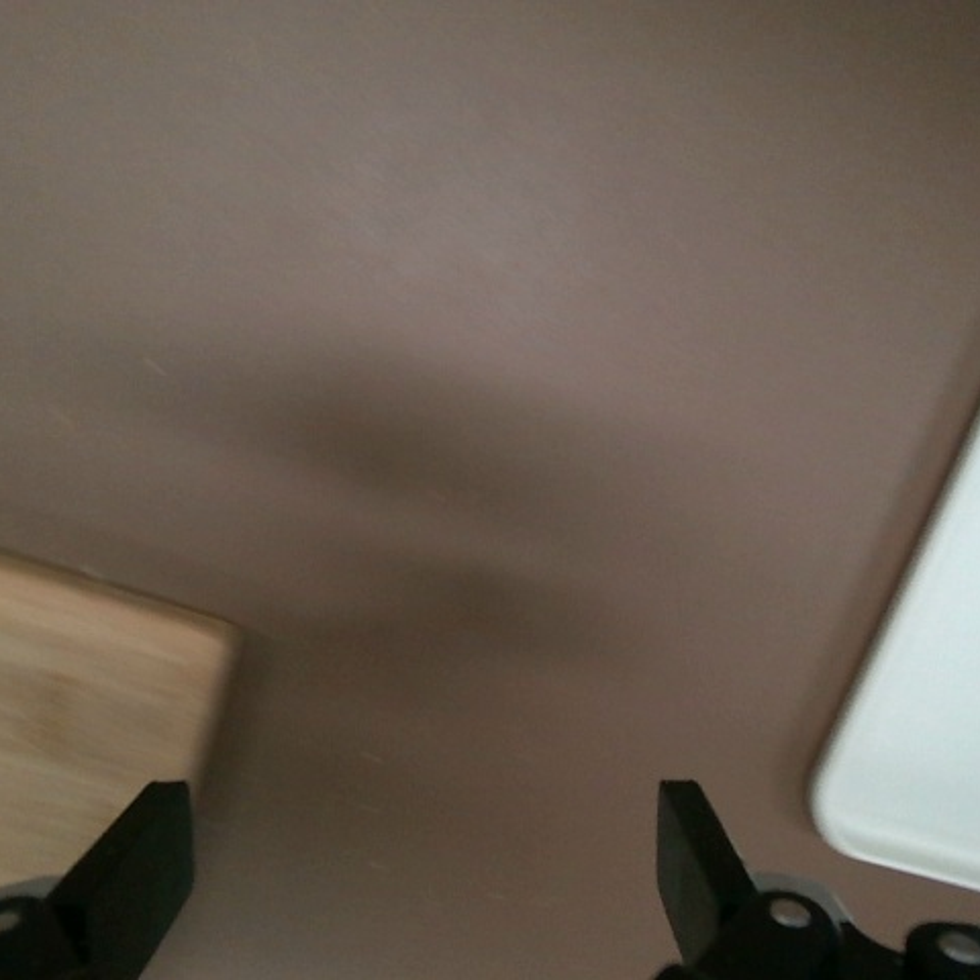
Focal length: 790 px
- How far left or right of the fingertips is the wooden board located at (5, 695)?
- left by 17.3 cm
- Would moving the gripper 10 cm in its pointing direction leave it still before the wooden board located at (5, 695)? Reply YES or NO.
- YES
